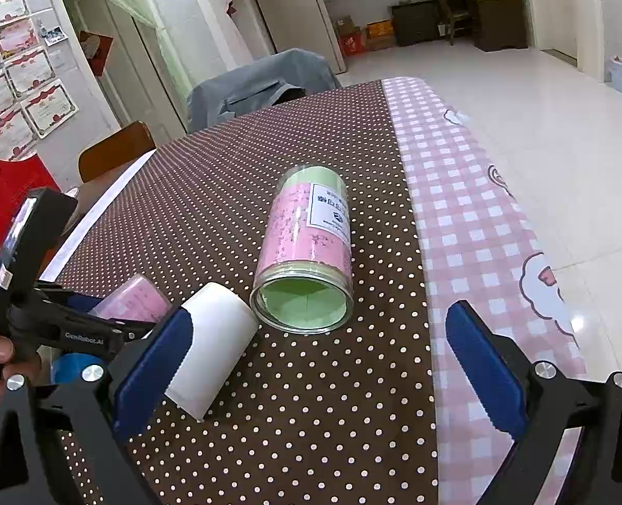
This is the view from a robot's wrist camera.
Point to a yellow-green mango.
This image doesn't seem to have a yellow-green mango in it.
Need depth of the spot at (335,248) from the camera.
Looks like 21.1 centimeters.
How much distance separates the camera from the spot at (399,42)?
Maybe 357.5 centimeters.
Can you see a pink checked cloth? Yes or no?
yes
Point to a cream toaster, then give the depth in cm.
I can't tell, because I don't see any cream toaster.
